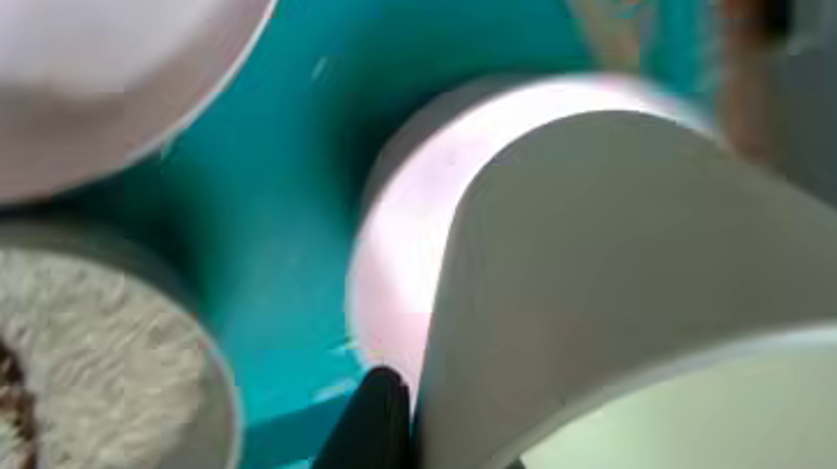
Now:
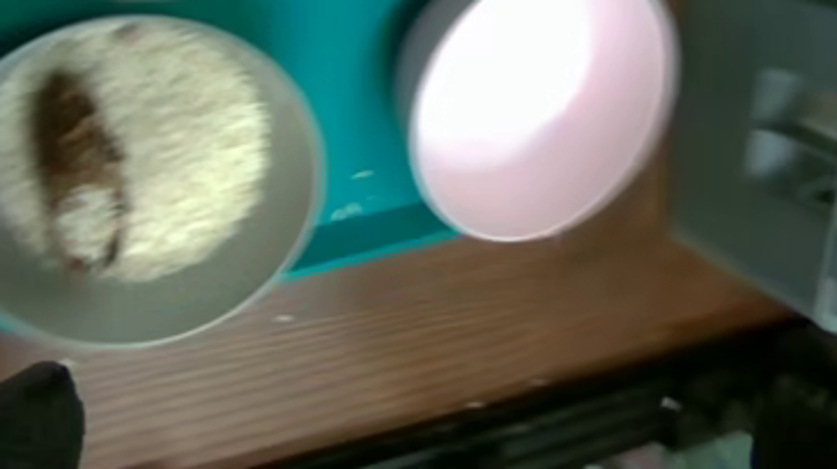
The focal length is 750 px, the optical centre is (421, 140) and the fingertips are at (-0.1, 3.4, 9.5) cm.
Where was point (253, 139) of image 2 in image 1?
[182, 333]
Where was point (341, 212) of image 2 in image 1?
[325, 391]
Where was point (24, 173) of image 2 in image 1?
out of view
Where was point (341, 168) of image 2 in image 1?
[314, 342]
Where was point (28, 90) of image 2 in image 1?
out of view
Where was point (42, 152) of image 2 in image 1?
out of view
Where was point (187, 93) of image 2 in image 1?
[90, 292]
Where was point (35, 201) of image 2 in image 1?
out of view
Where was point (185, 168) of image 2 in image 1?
[104, 376]
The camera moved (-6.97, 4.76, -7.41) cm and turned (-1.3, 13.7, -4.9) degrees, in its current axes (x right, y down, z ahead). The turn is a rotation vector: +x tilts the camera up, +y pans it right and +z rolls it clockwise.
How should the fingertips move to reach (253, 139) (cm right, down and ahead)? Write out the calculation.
In image 1: (182, 333)
Lens distortion: small
Corrected for the turn = (182, 333) rotated by (1.3, -13.7, 4.9) degrees = (-52, 305)
Disparity in x = -52 - 253 = -305 px
Pixels from centre = -52 - 421 = -473 px
Depth = (focal length * move right - pixels from centre * move ahead) / disparity = (750 * (-6.97) - (-473) * (-7.41)) / (-305) = (-5227.5 - 3504.93) / (-305) = -8732.43 / (-305) = 28.6 cm
Right of the camera = (x - centre x) * depth / focal length = (253 - 421) * 28.6 / 750 = -6.4 cm
Down from the camera = (y - centre y) * depth / focal length = (139 - 140) * 28.6 / 750 = 0.0 cm
Offset = (right, down, depth) - fingertips = (-6.4, 0.0, 28.6) - (-0.1, 3.4, 9.5) = (-6.3, -3.4, 19.1) cm
Would closing now pinch that exact spot? no
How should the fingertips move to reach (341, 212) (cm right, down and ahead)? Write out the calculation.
In image 1: (325, 391)
Lens distortion: small
Corrected for the turn = (325, 391) rotated by (1.3, -13.7, 4.9) degrees = (113, 370)
Disparity in x = 113 - 341 = -228 px
Pixels from centre = 113 - 421 = -308 px
Depth = (focal length * move right - pixels from centre * move ahead) / disparity = (750 * (-6.97) - (-308) * (-7.41)) / (-228) = (-5227.5 - 2282.28) / (-228) = -7509.78 / (-228) = 32.9 cm
Right of the camera = (x - centre x) * depth / focal length = (341 - 421) * 32.9 / 750 = -3.5 cm
Down from the camera = (y - centre y) * depth / focal length = (212 - 140) * 32.9 / 750 = 3.2 cm
Offset = (right, down, depth) - fingertips = (-3.5, 3.2, 32.9) - (-0.1, 3.4, 9.5) = (-3.4, -0.2, 23.4) cm
Would closing now pinch that exact spot? no
